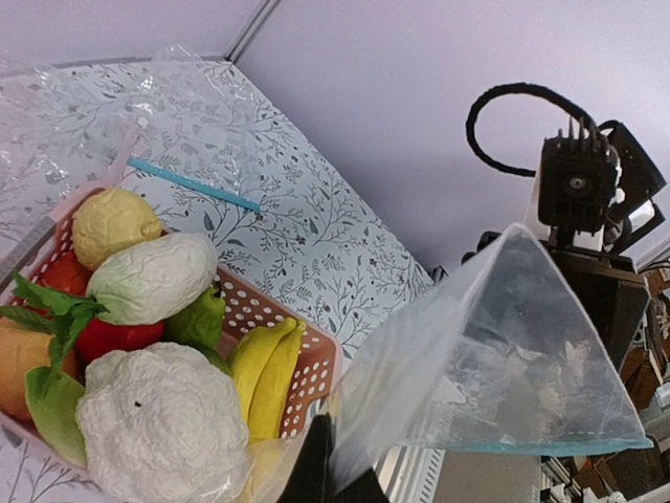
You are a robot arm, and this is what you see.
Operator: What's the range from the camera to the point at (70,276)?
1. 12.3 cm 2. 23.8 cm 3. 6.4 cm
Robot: 2
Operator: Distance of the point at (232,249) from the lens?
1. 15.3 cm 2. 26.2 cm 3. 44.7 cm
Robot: 3
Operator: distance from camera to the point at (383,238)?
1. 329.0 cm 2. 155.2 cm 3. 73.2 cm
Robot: 3
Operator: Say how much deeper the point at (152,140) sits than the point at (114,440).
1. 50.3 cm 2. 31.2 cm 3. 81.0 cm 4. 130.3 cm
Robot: 2
